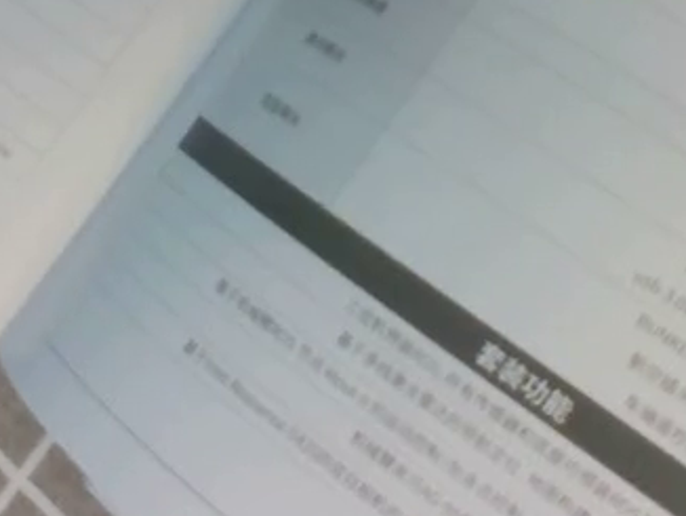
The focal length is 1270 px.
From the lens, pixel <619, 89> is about 21 cm away.
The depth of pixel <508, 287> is 21 cm.
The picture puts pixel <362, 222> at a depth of 22 cm.
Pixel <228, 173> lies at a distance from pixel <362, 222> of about 3 cm.
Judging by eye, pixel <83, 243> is 24 cm from the camera.
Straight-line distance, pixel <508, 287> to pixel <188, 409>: 6 cm.
